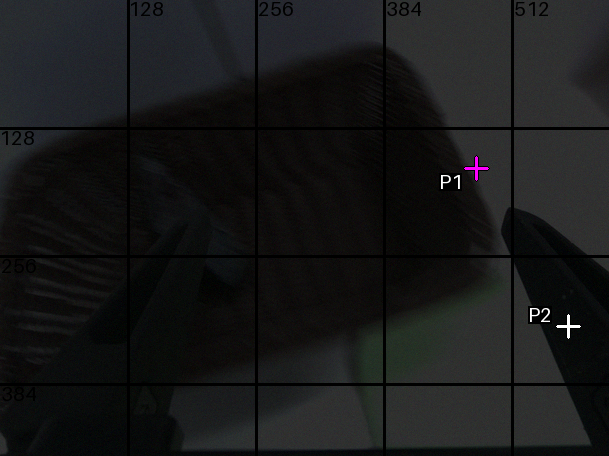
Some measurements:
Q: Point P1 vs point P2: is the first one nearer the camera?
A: No.
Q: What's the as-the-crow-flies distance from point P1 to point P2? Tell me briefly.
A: The distance of point P1 from point P2 is about 291mm.
